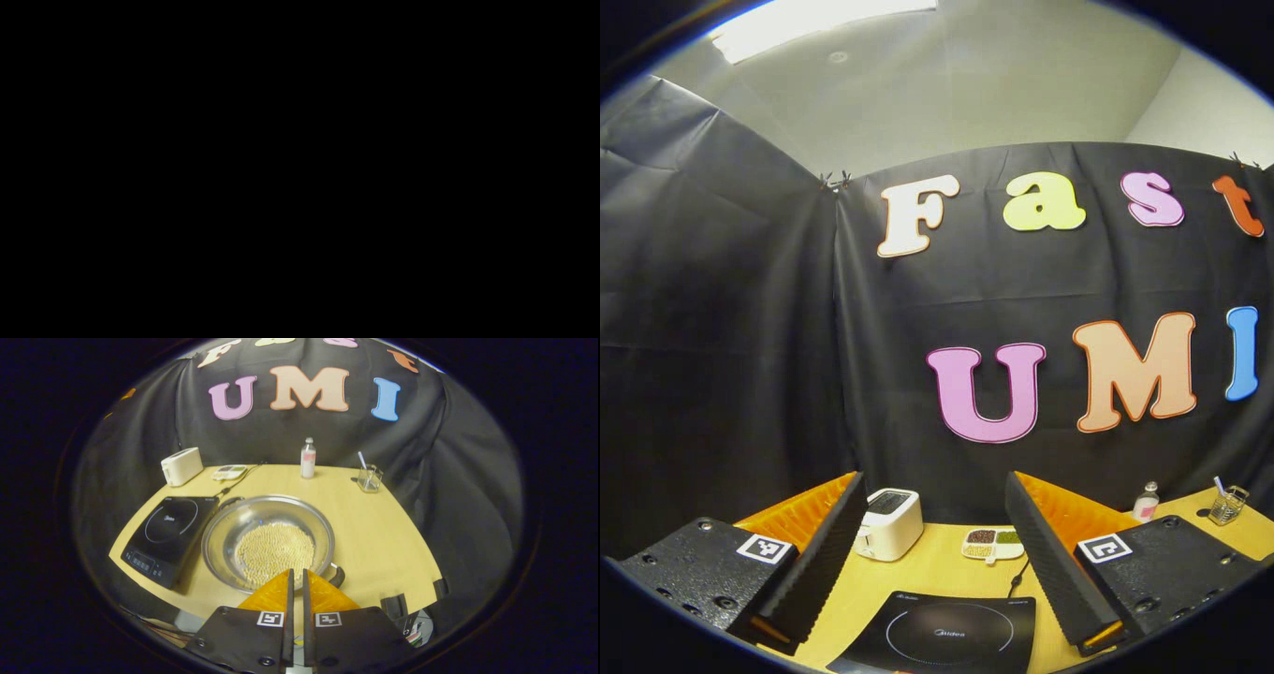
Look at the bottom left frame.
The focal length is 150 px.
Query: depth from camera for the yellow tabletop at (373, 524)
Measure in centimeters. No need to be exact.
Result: Roughly 42 cm.
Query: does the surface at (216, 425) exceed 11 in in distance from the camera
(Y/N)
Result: Y
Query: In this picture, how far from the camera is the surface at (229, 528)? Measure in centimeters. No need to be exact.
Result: Close to 33 cm.
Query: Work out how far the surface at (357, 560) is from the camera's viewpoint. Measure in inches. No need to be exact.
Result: 12 in or so.
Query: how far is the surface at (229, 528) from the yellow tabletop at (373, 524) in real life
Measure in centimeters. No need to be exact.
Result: I'd say 40 cm.
